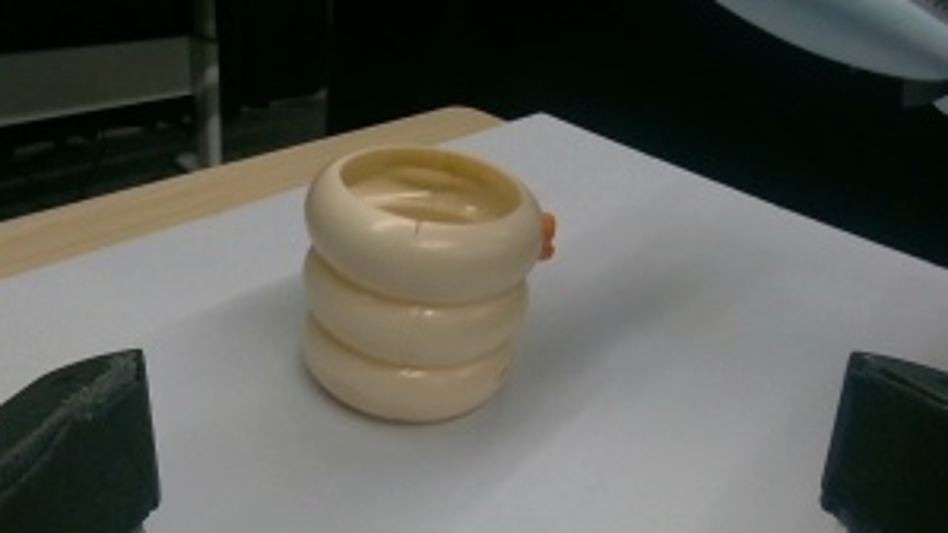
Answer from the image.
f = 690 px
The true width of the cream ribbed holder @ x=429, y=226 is 9.3 centimeters.
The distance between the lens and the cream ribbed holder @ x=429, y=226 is 26.2 centimeters.
